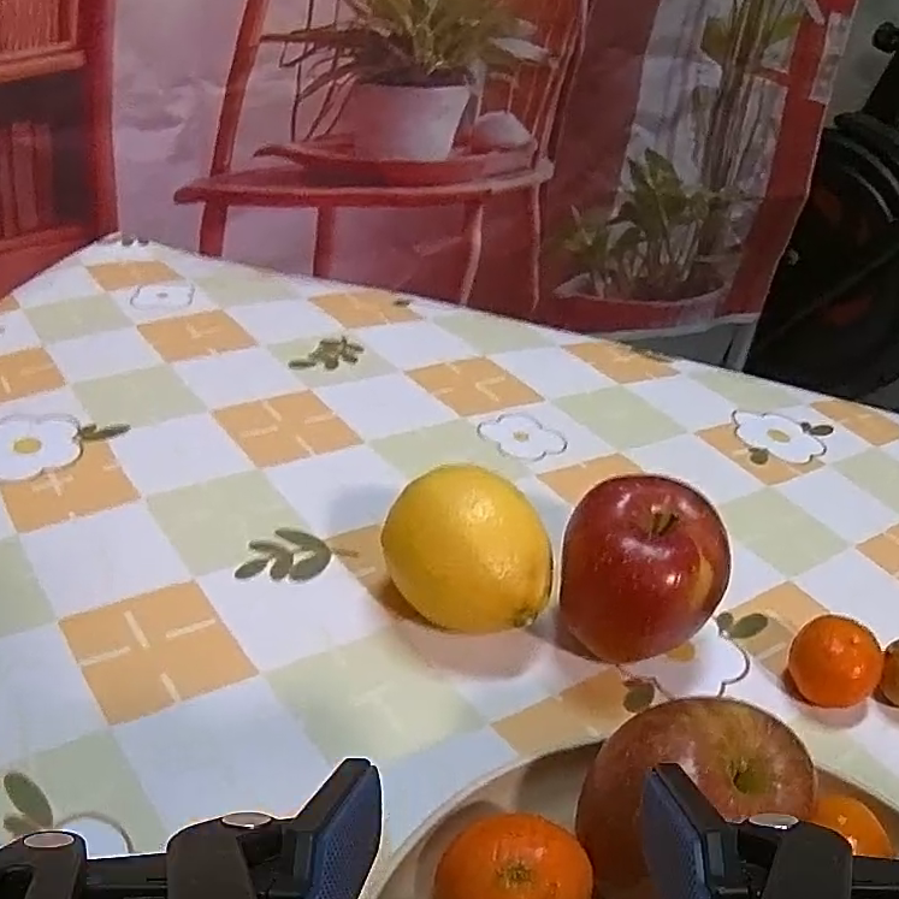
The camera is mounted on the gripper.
If some code reports x(the red apple at pixel x=648, y=551) < x(the exercise bike at pixel x=862, y=307) for this photo, which way across the image, right or left, does its x-axis run?
Right.
If a torch held at the camera lights two identical objects, which ends up lit more strongly, the red apple at pixel x=648, y=551 or the exercise bike at pixel x=862, y=307?
The red apple.
To make the red apple at pixel x=648, y=551 as far from the camera as the exercise bike at pixel x=862, y=307, which way would the red apple at pixel x=648, y=551 need to move, toward the camera or away from the camera?
Away from the camera.
Coming at the yellow lemon at pixel x=467, y=551 from the side opposite the exercise bike at pixel x=862, y=307: is that the right or left in the camera image?
Left.
Dragging the mouse pointer from the yellow lemon at pixel x=467, y=551 to the red apple at pixel x=648, y=551 in this image, which way would it move, left or right?
Right.
